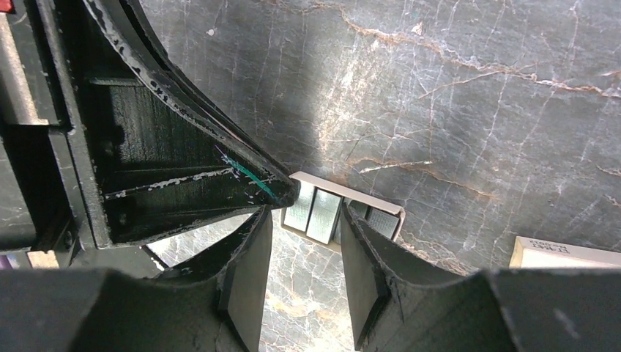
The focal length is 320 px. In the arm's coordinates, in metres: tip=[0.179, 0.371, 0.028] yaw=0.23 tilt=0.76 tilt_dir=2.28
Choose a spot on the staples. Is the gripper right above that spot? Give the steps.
Staples: pixel (321, 213)
Going straight down, the gripper lands at: (316, 204)
Gap right in the picture ≈ 0.002 m
Gap up in the picture ≈ -0.005 m
Picture right, in the arm's axes = (cos(yaw), sin(yaw)) = (cos(0.23), sin(0.23)) = (0.974, 0.228)
Picture up, in the arm's axes = (-sin(yaw), cos(yaw)) = (-0.228, 0.974)
Move = gap right × picture right + gap up × picture up = 0.002 × (0.974, 0.228) + (-0.005) × (-0.228, 0.974) = (0.003, -0.004) m
Target = tip + move = (0.179, 0.371) + (0.003, -0.004) = (0.182, 0.367) m
Length of the move = √(0.003² + (-0.004)²) = 0.005 m
Lined up (within 0.02 m)? 0.005 < 0.02, so yes
